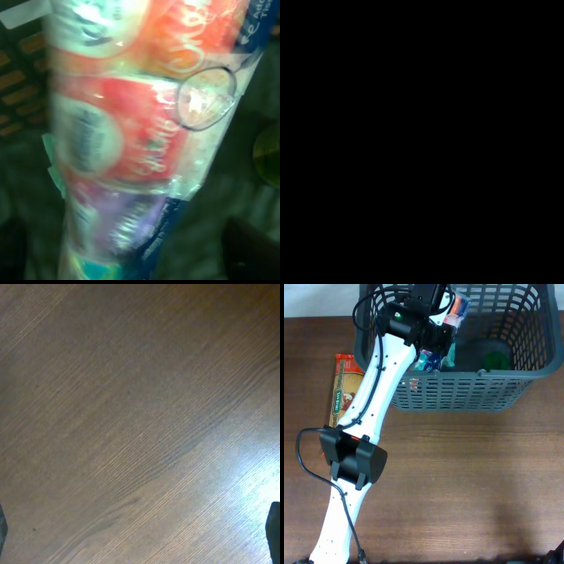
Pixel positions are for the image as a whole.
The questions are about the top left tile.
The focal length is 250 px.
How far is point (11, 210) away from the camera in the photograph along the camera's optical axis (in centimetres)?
24.3

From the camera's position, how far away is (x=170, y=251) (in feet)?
0.802

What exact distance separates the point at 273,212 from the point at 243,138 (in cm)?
7.8

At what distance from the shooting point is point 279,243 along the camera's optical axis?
0.248 meters

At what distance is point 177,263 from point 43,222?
13.6 cm

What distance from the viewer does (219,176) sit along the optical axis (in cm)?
25.6

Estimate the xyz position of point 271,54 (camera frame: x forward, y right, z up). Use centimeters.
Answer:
(27.2, 14.1, 9.2)

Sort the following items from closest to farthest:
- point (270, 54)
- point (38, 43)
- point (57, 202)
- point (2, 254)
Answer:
point (2, 254) < point (38, 43) < point (57, 202) < point (270, 54)

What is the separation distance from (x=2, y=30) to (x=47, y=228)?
0.604 ft

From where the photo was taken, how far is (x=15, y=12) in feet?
0.407

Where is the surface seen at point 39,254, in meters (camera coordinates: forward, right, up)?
(0.239, -0.096, -0.110)

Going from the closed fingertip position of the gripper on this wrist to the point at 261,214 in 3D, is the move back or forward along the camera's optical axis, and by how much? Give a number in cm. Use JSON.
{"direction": "forward", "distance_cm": 15.7}

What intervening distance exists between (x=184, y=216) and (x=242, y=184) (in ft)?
0.218

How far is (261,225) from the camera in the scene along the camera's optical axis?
0.250 metres

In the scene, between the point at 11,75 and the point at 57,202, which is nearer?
the point at 11,75

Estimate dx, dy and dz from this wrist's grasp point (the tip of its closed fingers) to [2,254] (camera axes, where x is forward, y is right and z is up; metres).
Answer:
(-0.024, -0.036, 0.001)

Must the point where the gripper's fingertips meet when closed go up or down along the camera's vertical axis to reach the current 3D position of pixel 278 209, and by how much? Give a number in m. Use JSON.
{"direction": "down", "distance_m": 0.035}

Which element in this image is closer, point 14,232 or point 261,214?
point 14,232

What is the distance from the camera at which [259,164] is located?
0.816 feet

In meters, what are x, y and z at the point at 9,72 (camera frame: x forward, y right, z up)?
(0.159, -0.084, 0.044)

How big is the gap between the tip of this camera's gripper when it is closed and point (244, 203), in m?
0.193

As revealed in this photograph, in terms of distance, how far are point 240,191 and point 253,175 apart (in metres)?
0.022

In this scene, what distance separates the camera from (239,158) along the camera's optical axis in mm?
259

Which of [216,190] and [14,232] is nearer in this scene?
[14,232]

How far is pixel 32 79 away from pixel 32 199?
0.127 m

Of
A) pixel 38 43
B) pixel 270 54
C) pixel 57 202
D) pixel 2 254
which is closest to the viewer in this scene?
pixel 2 254

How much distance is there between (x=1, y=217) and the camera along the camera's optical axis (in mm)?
240
